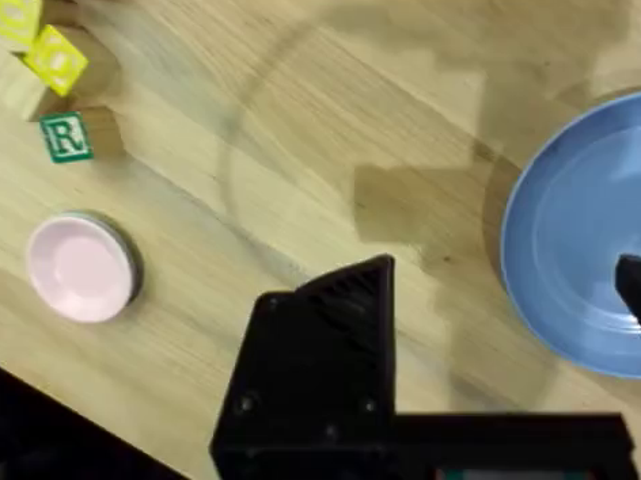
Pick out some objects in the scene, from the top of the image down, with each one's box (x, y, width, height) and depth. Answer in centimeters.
- wooden alphabet block: [24, 26, 93, 70], 29.0 cm
- wooden alphabet block: [39, 107, 85, 57], 30.7 cm
- pink bowl: [26, 213, 110, 110], 35.4 cm

